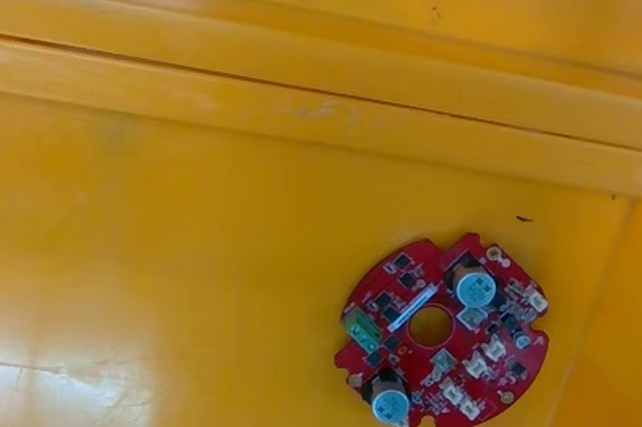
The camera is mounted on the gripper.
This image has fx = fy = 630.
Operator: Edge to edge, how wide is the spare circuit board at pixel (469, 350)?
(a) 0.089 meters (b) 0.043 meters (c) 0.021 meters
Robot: a
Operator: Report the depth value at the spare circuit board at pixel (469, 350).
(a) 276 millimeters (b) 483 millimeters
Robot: a
